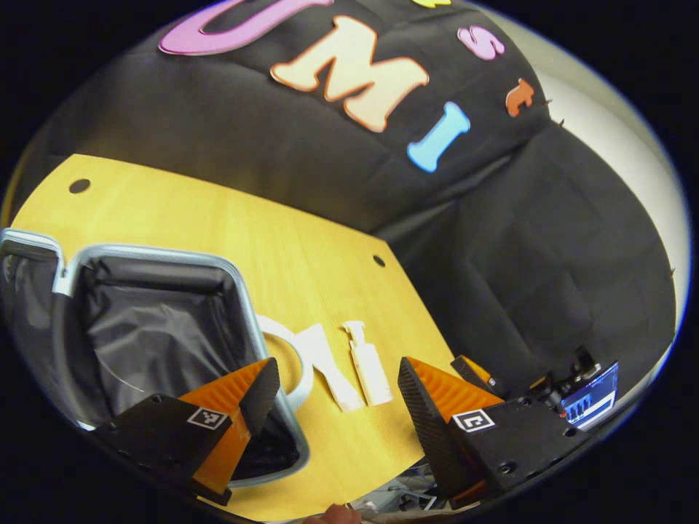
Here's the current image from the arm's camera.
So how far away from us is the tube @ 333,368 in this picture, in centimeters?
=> 31 centimeters from the camera.
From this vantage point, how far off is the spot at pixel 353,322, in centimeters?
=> Roughly 41 centimeters.
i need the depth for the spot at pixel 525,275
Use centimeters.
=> It's 75 centimeters away.
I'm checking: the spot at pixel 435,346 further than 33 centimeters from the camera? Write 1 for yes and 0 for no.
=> 1
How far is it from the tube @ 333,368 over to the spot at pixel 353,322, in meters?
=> 0.12 meters or so.
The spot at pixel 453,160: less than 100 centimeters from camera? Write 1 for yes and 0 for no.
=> 1
